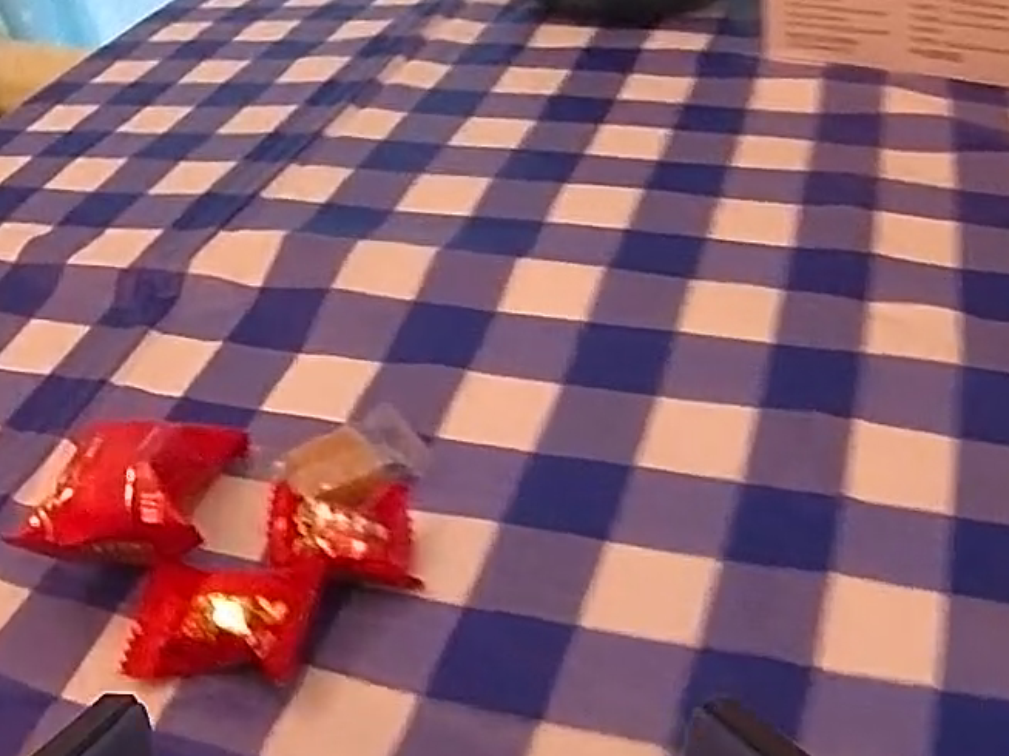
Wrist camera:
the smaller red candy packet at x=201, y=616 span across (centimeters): 2.4
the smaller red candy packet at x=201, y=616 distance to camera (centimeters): 26.1
